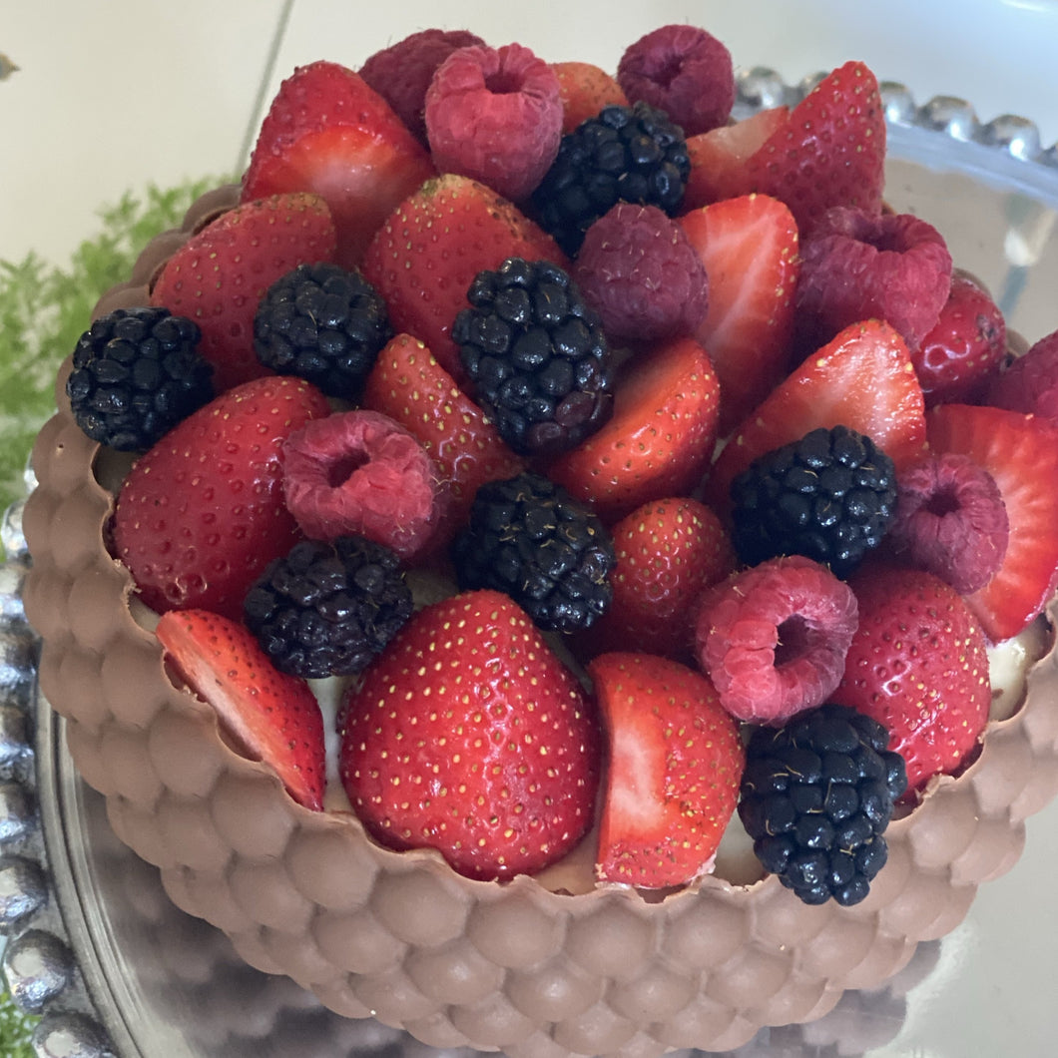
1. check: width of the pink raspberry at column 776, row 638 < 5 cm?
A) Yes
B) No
A
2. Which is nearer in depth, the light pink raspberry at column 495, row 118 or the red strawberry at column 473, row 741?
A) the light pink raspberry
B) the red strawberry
B
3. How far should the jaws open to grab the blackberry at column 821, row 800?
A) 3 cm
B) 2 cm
B
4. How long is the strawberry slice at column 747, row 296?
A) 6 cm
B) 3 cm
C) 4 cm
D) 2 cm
C
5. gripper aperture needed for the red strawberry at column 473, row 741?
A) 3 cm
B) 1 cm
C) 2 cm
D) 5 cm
A
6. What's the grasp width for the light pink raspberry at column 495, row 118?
2 cm.
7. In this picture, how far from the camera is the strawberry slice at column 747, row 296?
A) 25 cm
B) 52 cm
A
